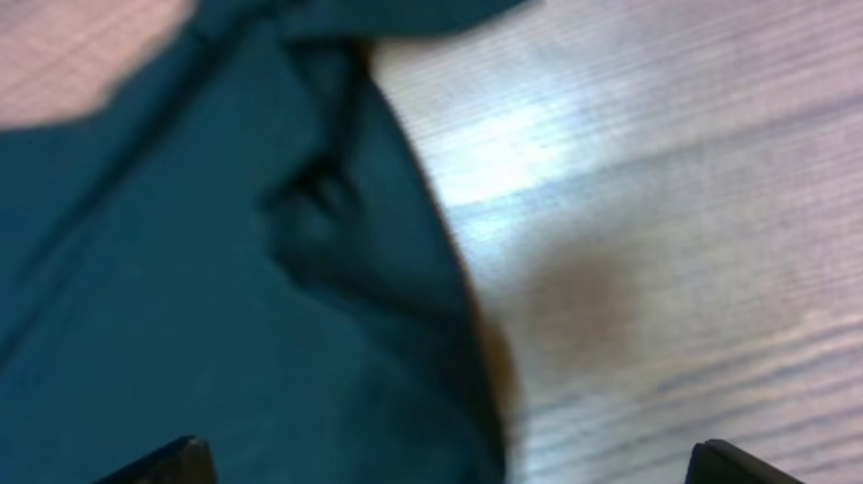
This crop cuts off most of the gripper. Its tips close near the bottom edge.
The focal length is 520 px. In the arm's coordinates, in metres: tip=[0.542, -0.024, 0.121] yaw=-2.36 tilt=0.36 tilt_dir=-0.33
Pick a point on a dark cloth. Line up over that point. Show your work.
Dark cloth: at (204, 284)
Spot straight below the gripper: (500, 326)
Error right in the picture ≈ -0.140 m
Error up in the picture ≈ 0.015 m
Picture right, in the arm's axes = (cos(yaw), sin(yaw)) = (cos(-2.36), sin(-2.36)) = (-0.710, -0.704)
Picture up, in the arm's axes = (-sin(yaw), cos(yaw)) = (0.704, -0.710)
Move = error right * picture right + error up * picture up = -0.140 * (-0.710, -0.704) + 0.015 * (0.704, -0.710) = (0.110, 0.088) m
Target = tip + move = (0.542, -0.024) + (0.110, 0.088) = (0.652, 0.064) m
Distance to move = sqrt(0.110^2 + 0.088^2) = 0.141 m
Lined up before the move (within 0.02 m)? 0.141 >= 0.02, so no
